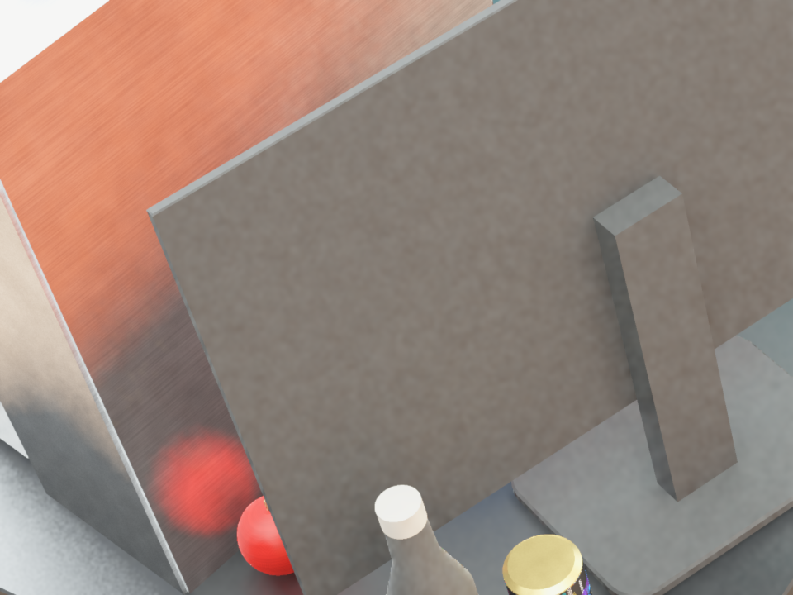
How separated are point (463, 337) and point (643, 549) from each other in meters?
0.250

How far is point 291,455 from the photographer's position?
1.623 metres

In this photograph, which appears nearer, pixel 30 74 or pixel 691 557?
pixel 30 74

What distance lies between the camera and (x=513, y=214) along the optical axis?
5.304ft

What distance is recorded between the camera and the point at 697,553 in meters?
1.785

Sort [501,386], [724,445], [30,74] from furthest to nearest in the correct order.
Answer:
[724,445], [501,386], [30,74]

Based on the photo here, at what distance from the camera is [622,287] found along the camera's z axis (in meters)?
1.680

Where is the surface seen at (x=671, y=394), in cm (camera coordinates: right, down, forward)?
(19.1, 6.8, 175.5)

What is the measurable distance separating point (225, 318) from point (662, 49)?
1.094 feet

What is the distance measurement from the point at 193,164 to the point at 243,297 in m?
0.203

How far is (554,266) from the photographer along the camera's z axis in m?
1.663

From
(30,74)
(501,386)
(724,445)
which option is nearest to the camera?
(30,74)

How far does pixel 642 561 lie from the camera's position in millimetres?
1792

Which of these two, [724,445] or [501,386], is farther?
[724,445]

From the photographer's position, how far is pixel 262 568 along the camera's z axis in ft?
6.065

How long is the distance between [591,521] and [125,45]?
498mm

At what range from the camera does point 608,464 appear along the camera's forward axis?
6.112ft

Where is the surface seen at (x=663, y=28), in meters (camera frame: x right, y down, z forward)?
(0.170, -0.171, 1.602)

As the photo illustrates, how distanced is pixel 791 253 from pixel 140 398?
0.471 meters

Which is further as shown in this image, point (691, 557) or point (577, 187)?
point (691, 557)

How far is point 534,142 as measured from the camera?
1.593 metres

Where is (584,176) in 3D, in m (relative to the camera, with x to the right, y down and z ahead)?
(0.122, -0.078, 1.634)

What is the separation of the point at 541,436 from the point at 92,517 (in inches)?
15.38
